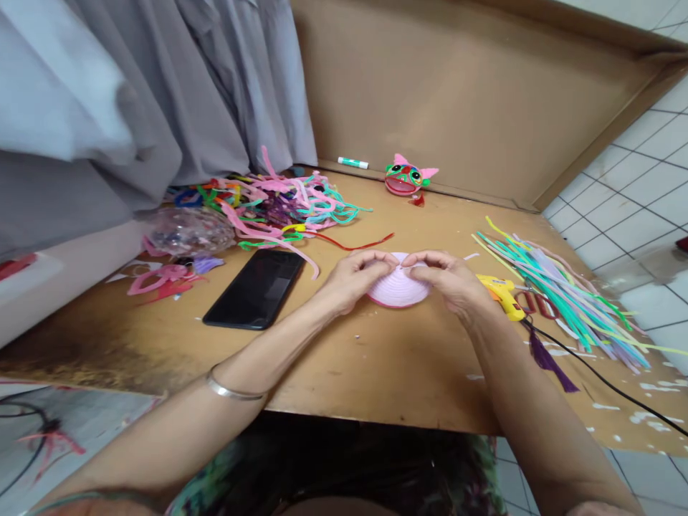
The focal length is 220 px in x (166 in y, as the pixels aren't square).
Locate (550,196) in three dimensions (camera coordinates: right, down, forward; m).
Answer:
(0.690, -0.275, 0.644)

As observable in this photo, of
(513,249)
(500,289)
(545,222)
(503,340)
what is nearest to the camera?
(503,340)

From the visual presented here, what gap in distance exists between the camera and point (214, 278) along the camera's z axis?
14.48 inches

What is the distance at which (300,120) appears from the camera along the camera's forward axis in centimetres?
50.7

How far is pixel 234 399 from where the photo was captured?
21.1 centimetres

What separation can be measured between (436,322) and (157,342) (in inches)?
13.86

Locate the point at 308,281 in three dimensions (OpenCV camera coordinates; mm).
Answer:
(-54, 51, 378)

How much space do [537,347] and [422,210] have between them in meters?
0.47

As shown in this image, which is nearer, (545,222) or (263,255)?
(263,255)

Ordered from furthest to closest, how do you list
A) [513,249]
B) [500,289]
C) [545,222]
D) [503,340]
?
1. [545,222]
2. [513,249]
3. [500,289]
4. [503,340]

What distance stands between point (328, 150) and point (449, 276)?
693 millimetres

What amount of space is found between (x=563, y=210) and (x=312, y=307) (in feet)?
2.80

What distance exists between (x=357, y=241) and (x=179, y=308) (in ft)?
1.01

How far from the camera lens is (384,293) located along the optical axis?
29.1 cm

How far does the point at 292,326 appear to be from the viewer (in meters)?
0.23

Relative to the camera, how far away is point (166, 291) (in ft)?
1.16

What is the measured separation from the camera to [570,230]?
564mm

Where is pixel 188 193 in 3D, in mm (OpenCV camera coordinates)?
(-217, -122, 366)

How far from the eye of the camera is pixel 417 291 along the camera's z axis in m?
0.28

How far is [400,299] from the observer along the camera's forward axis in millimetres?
286

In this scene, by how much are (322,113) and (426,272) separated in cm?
72.6

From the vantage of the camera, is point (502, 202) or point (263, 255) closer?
point (263, 255)

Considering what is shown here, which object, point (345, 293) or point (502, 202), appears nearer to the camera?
point (345, 293)
